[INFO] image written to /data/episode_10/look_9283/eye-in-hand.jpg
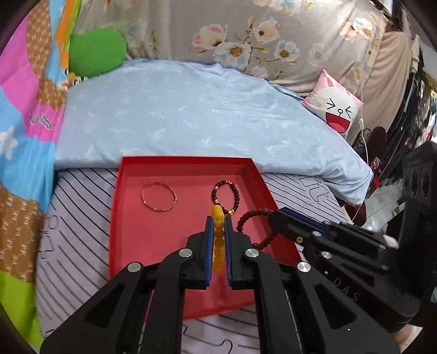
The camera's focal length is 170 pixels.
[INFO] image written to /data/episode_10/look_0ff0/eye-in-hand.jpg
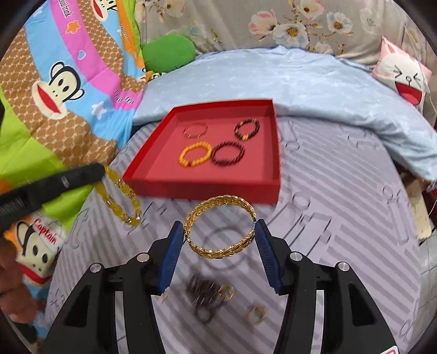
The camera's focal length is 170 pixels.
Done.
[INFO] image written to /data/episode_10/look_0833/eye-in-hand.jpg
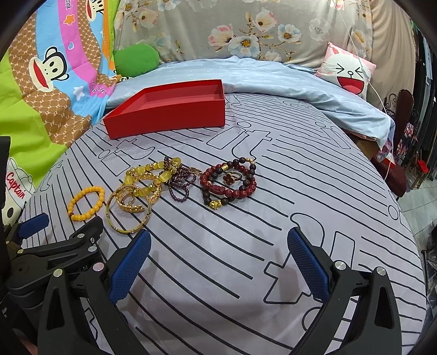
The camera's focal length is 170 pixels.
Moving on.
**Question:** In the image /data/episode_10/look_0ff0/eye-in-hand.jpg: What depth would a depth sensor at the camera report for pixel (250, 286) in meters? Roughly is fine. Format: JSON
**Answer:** {"answer_m": 0.16}

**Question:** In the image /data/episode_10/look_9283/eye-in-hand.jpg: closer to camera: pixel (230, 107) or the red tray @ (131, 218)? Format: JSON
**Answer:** {"answer": "red tray @ (131, 218)"}

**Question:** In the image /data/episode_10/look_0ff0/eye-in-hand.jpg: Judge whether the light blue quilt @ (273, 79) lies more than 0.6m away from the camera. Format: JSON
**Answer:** {"answer": false}

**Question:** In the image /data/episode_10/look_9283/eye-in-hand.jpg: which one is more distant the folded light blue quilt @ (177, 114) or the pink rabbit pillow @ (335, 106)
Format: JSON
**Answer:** {"answer": "pink rabbit pillow"}

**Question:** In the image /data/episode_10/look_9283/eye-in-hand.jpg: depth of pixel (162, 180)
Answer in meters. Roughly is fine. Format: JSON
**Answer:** {"answer_m": 0.29}

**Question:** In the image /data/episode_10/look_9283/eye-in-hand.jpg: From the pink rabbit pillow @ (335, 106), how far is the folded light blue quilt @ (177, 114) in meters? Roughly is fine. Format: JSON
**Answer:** {"answer_m": 0.96}

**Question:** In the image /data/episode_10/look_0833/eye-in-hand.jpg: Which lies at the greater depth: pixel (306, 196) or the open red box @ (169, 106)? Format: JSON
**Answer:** {"answer": "open red box @ (169, 106)"}

